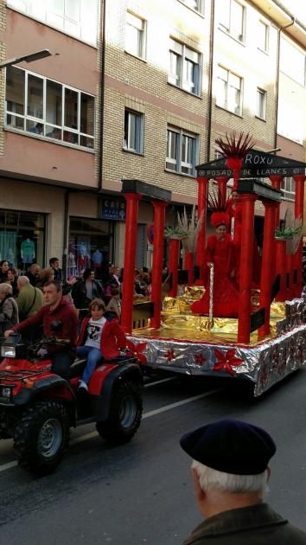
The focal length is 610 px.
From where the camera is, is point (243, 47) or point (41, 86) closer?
point (41, 86)

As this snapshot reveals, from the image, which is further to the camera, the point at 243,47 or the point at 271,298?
the point at 243,47

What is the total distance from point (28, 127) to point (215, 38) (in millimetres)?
11046

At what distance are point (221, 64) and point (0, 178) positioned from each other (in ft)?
40.5

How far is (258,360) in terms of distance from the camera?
8004 mm

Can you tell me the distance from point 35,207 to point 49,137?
1.86m

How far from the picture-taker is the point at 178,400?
8.63 m

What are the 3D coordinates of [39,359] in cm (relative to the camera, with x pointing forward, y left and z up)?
(581, 108, -83)

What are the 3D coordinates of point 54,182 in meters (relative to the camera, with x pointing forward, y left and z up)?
(16.24, 2.64, 2.38)

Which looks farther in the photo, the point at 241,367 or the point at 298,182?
the point at 298,182

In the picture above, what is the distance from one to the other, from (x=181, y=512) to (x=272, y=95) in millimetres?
25541

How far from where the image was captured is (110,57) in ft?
57.9

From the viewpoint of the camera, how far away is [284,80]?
28.8 m

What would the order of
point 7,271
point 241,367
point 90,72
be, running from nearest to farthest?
point 241,367 → point 7,271 → point 90,72

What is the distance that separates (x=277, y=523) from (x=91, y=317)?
5103 mm

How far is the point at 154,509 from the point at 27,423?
4.18 ft

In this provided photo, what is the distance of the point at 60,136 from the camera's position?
16.2m

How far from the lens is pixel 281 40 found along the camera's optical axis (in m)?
28.1

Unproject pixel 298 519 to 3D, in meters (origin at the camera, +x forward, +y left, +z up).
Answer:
(4.64, -1.11, -1.88)

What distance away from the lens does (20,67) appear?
14.6 m

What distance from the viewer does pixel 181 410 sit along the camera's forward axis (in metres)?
8.02

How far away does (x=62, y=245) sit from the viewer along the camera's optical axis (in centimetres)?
1722

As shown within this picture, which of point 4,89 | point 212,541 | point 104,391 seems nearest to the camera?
point 212,541
